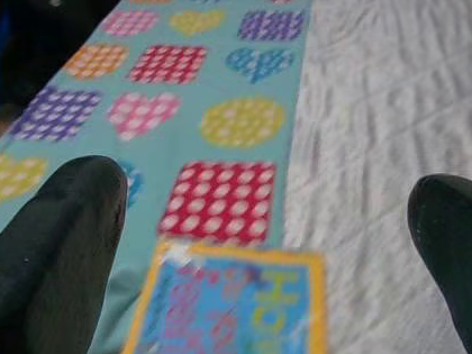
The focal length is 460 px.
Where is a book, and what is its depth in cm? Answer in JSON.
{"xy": [225, 325], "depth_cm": 45.6}
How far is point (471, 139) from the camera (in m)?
0.646
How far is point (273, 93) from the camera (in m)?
0.782
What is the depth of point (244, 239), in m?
0.547
